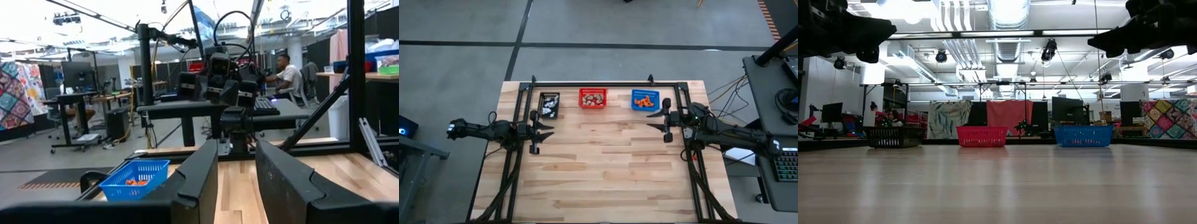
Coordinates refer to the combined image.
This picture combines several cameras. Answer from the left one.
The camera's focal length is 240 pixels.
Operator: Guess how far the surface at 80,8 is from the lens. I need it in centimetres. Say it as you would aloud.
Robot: Three hundred ninety-six centimetres.
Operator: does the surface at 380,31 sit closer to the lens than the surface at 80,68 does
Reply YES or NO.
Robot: YES.
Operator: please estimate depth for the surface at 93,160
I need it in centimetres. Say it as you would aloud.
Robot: Three hundred fifty-five centimetres.
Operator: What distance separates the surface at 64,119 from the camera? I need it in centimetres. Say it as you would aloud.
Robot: Four hundred sixteen centimetres.
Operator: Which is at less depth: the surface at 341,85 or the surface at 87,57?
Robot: The surface at 341,85.
